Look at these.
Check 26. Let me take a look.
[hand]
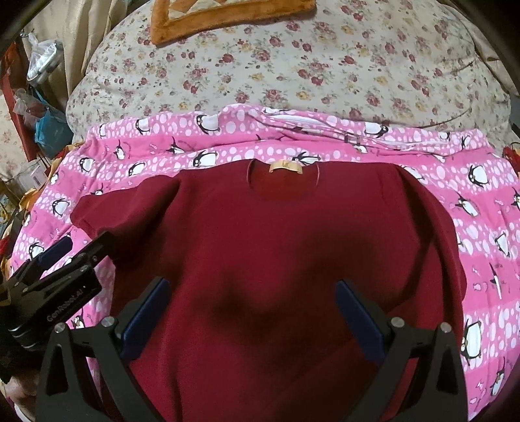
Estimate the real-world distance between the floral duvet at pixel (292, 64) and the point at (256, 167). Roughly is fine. about 0.24 m
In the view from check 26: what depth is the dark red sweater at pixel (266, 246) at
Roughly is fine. about 0.20 m
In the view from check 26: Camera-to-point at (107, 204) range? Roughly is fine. about 0.30 m
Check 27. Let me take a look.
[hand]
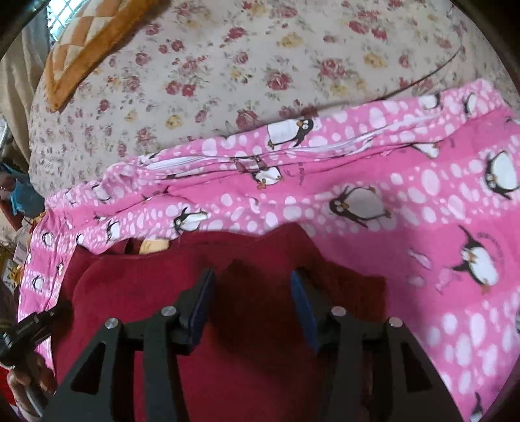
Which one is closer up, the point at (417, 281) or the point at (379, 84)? the point at (417, 281)
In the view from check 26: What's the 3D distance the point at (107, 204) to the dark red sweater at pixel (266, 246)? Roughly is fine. about 0.31 m
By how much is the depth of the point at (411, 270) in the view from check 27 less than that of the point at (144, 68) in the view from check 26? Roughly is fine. 0.26 m
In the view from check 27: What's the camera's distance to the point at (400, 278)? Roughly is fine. about 0.10 m
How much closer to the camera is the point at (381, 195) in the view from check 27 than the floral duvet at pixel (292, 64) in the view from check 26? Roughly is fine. 0.15 m
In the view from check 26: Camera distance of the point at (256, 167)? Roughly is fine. about 0.30 m
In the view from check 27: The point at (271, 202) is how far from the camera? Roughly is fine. about 0.20 m
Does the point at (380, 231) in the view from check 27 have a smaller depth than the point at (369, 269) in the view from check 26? yes
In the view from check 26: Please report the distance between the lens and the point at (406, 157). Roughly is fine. about 0.27 m
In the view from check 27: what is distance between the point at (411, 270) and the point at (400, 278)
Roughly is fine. about 0.01 m
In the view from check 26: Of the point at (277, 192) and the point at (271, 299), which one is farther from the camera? the point at (277, 192)
